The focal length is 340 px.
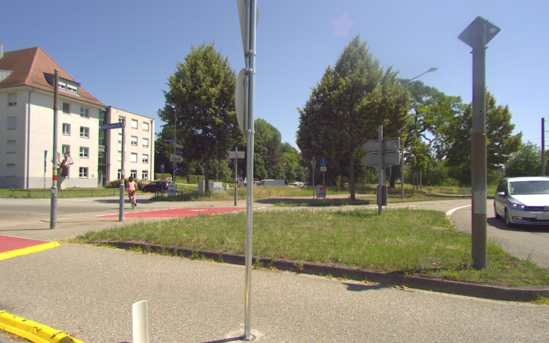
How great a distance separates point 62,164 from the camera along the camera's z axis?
3813cm

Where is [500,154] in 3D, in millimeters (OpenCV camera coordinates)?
(24108, -1719, 37374)

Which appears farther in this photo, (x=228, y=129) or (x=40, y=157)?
(x=40, y=157)

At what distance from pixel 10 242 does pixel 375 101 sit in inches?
794

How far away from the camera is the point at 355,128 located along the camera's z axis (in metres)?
23.7

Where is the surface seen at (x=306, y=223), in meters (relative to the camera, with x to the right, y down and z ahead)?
(0.99, 1.59, 10.68)

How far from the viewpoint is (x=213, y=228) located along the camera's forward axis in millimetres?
9042

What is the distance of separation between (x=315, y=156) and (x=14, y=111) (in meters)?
35.9

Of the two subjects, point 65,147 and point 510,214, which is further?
point 65,147

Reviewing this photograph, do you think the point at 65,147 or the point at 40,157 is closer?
the point at 40,157

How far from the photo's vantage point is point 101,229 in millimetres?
9723

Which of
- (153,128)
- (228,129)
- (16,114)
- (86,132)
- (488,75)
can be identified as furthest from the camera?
(153,128)

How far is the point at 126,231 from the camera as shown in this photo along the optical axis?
28.0 ft

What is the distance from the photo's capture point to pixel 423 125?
138ft

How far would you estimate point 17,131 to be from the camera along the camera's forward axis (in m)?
37.4

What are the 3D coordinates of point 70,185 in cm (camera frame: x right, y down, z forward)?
(-2680, 176, 4266)

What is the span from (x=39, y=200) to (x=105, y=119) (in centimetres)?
2858

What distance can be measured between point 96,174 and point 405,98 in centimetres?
4180

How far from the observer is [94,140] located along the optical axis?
46444mm

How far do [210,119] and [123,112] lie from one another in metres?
32.0

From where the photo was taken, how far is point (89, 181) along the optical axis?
45.6m

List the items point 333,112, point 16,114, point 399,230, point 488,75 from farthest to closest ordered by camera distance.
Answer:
point 16,114 → point 333,112 → point 399,230 → point 488,75

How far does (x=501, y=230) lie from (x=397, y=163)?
3729 mm
